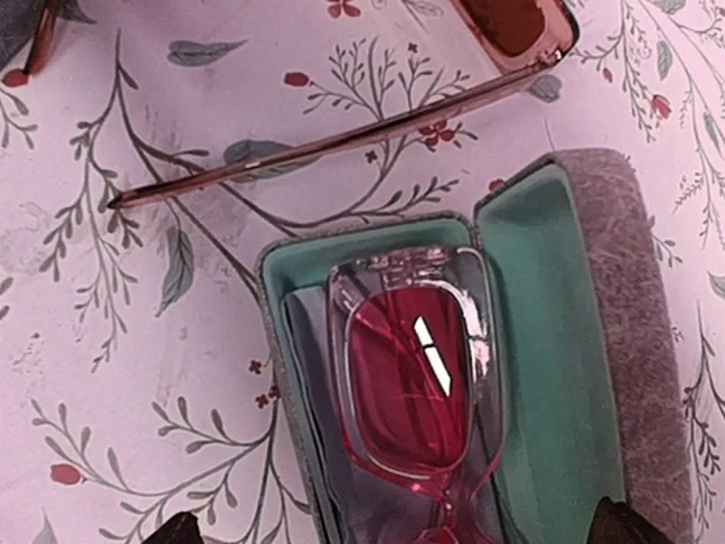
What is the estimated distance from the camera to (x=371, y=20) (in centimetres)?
17.5

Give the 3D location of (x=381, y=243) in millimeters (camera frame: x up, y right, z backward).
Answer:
(8, 5, -154)

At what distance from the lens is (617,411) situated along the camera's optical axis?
8.9 centimetres

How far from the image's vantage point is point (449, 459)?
0.138 meters

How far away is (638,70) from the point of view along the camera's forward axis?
198 millimetres

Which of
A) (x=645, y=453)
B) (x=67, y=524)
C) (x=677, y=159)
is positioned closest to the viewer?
(x=645, y=453)

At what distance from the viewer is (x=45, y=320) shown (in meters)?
0.145

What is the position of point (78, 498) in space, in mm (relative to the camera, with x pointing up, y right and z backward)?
(-71, -90, -141)

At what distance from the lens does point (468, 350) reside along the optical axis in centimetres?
14.1

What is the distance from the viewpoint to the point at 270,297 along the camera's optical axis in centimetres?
14.4

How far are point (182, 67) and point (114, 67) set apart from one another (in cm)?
2.4

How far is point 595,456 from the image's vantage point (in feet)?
0.326

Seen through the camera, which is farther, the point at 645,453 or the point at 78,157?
the point at 78,157

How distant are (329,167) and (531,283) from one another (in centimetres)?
7.6

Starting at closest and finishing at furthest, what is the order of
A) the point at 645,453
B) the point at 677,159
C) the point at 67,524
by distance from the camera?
the point at 645,453, the point at 67,524, the point at 677,159

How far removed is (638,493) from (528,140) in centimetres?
13.2

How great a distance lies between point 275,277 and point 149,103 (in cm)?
7.3

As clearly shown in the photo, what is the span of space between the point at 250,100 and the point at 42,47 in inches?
3.00

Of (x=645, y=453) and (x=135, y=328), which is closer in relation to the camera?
(x=645, y=453)

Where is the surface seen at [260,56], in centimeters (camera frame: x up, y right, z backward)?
(7.2, -3.5, -16.6)

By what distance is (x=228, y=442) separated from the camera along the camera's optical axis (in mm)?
153

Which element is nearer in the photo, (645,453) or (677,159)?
(645,453)

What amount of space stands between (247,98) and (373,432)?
0.362 feet
